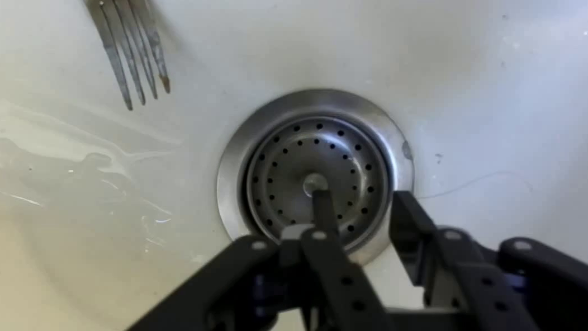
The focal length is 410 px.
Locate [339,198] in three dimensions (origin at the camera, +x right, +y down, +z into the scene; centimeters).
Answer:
(2.6, 1.9, 23.4)

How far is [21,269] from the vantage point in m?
0.221

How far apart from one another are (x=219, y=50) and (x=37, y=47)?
0.084 m

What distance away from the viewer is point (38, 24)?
0.617 ft

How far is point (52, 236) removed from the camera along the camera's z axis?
0.218 metres

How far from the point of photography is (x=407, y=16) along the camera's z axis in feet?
0.673

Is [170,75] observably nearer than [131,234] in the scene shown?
Yes

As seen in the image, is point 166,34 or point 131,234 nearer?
point 166,34

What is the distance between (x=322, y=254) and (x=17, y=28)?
17.7 cm

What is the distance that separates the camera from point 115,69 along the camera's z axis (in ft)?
0.606

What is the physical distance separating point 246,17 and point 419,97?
9.7 cm

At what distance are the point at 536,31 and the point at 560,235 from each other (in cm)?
12.0

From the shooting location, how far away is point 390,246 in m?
0.243

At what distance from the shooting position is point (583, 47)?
8.51 inches

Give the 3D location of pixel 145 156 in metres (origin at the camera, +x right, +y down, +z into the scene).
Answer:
(-0.078, -0.004, 0.213)

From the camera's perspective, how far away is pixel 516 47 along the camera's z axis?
0.700 ft

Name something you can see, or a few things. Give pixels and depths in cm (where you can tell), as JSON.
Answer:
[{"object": "drain", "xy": [232, 177], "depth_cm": 22.2}, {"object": "small round knob", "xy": [314, 184]}, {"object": "lid", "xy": [308, 155], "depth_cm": 22.5}]
